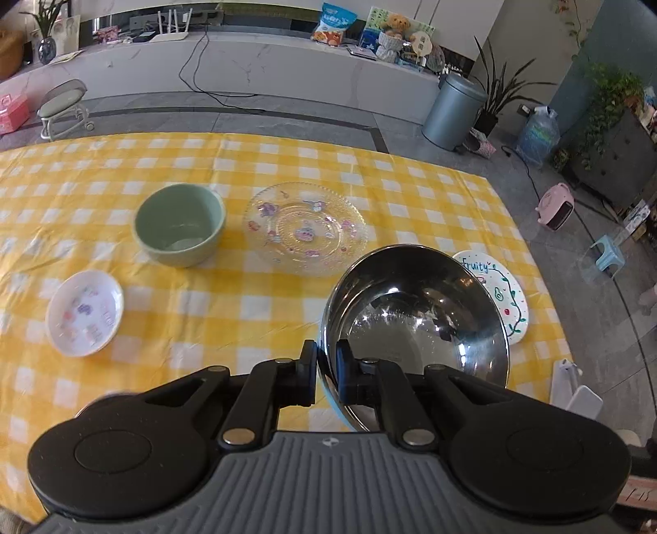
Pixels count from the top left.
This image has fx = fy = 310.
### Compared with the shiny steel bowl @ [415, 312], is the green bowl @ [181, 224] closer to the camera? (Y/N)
N

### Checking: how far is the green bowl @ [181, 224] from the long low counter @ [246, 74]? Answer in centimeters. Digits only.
139.9

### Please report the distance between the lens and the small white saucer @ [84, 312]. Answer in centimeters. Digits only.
23.8

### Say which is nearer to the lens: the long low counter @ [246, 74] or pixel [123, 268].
pixel [123, 268]

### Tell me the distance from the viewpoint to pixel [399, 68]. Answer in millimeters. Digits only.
1324

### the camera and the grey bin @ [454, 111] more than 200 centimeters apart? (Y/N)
N

